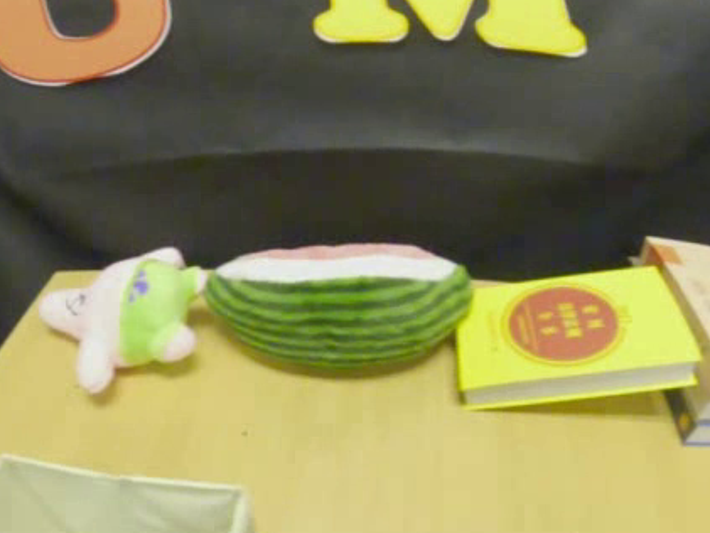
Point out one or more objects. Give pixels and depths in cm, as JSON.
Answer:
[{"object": "wooden table", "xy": [469, 518], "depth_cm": 43.7}, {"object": "yellow book", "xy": [575, 334], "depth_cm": 56.0}, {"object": "small plush toy", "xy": [130, 314], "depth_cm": 54.9}, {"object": "watermelon-shaped cushion", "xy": [338, 306], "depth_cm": 53.6}]

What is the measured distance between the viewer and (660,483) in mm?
471

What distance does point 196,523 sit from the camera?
0.31 meters

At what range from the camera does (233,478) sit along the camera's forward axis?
467 millimetres

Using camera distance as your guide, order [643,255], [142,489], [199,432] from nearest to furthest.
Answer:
[142,489] < [199,432] < [643,255]

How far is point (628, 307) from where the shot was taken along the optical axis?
0.57 m

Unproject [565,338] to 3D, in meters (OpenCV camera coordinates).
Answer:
(0.234, 0.075, 0.561)

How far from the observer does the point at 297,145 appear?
688 mm

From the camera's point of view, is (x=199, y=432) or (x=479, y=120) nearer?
(x=199, y=432)

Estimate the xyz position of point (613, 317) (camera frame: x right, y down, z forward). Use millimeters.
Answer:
(294, 46, 562)

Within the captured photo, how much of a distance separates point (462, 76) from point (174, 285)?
18.15 inches

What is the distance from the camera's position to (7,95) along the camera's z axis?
606mm

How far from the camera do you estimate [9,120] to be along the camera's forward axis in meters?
0.63

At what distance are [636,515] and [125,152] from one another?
77.8 centimetres

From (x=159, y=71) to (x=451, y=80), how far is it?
14.02 inches

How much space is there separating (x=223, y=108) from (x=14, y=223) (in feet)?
1.28

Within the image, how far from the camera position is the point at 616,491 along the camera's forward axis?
1.521 ft

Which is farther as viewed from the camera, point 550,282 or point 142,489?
point 550,282
